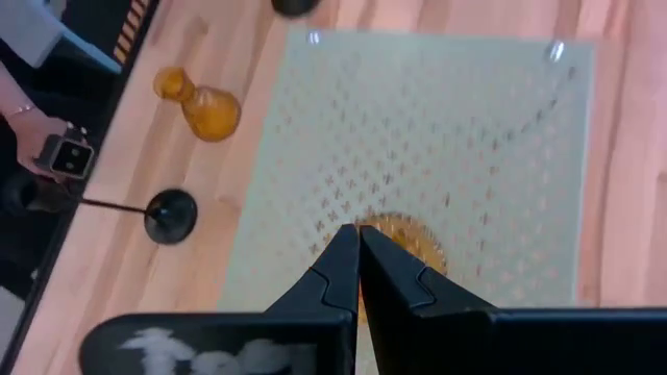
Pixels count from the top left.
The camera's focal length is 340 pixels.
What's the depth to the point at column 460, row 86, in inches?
9.3 inches
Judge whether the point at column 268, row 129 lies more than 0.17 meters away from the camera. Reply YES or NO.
YES
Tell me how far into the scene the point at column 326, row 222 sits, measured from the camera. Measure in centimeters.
23.3 centimeters
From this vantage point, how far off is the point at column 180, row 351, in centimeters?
3.4 centimeters
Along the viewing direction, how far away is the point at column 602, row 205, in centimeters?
32.0 centimeters
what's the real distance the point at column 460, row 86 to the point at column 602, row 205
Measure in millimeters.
209 millimeters
